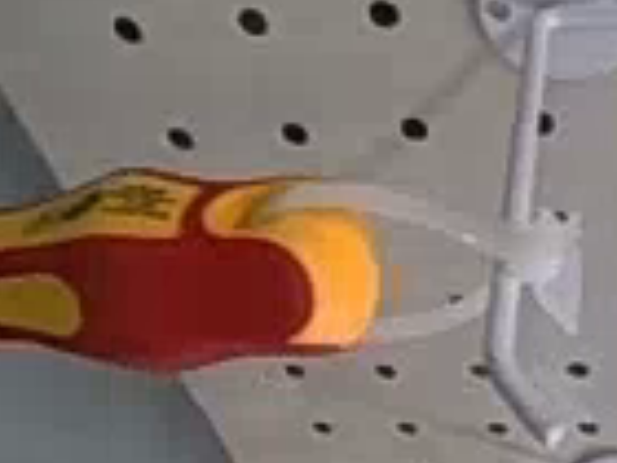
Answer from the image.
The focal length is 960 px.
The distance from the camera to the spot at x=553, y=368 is 26.6 centimeters.
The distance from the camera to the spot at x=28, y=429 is 43.6 centimeters.
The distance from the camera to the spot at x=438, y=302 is 26.0 centimeters.
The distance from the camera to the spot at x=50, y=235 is 15.6 centimeters.
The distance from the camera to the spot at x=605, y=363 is 25.9 centimeters.
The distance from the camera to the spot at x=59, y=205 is 16.0 centimeters.
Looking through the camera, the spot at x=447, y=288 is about 25.5 centimeters away.
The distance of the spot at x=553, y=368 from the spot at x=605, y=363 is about 1.6 centimeters.
